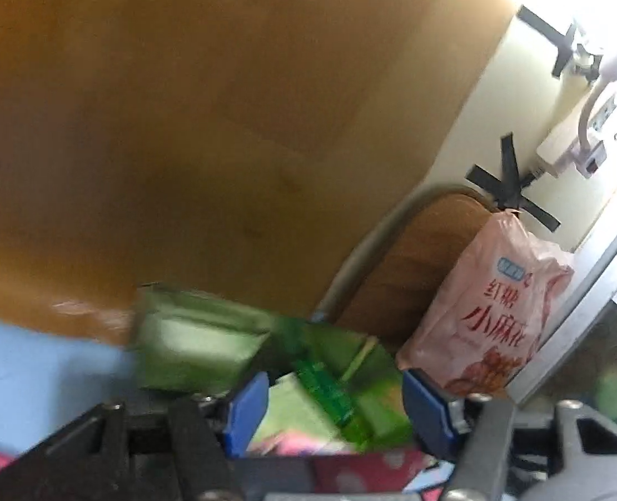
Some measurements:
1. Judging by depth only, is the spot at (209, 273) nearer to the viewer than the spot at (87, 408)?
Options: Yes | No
No
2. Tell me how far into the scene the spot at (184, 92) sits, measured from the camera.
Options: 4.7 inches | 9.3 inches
9.3 inches
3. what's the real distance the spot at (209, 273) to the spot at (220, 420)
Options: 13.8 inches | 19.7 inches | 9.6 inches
9.6 inches
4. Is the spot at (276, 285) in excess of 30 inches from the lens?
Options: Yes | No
No
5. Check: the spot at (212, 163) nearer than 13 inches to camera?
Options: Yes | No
Yes
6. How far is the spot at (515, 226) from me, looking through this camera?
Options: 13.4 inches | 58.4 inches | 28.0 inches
13.4 inches
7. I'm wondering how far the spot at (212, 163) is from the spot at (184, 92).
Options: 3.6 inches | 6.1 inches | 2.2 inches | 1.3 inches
2.2 inches
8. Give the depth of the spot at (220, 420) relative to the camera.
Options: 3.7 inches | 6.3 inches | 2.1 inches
3.7 inches
